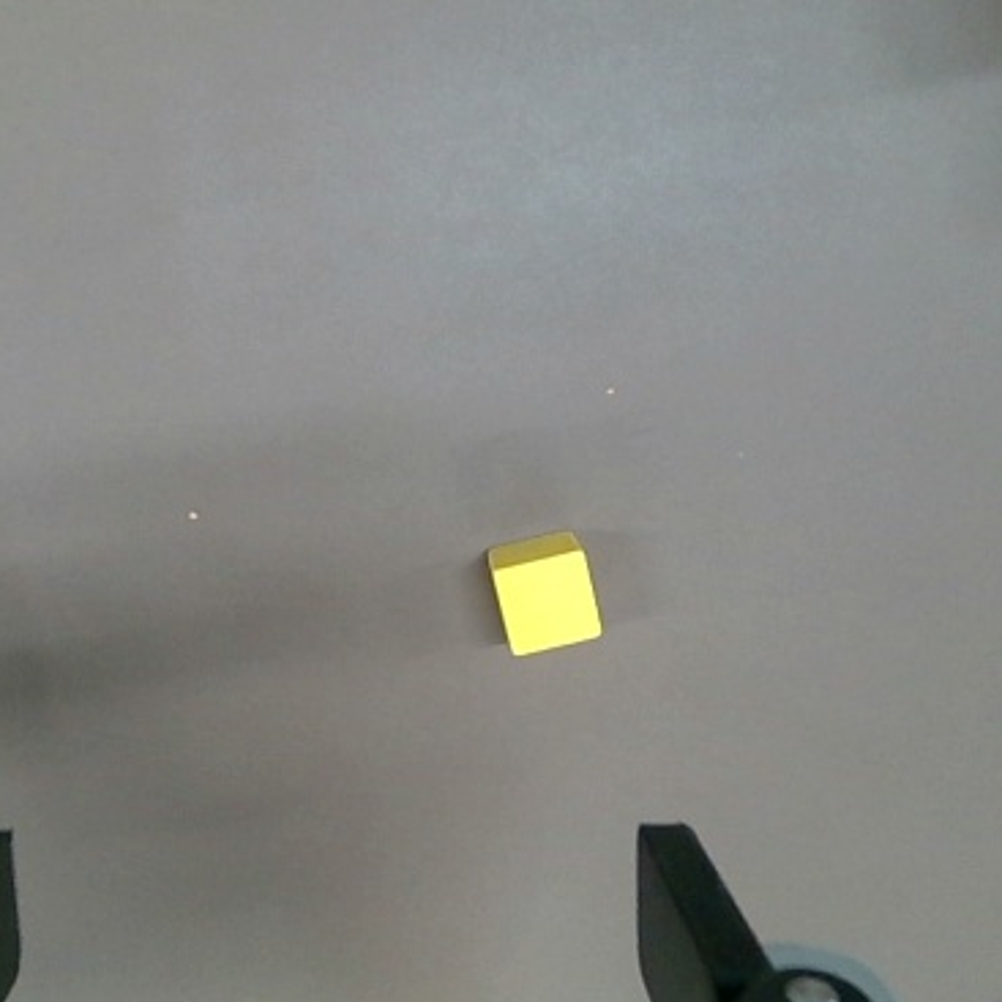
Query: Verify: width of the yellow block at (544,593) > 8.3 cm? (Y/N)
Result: N
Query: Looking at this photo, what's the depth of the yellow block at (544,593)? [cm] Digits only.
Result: 55.7
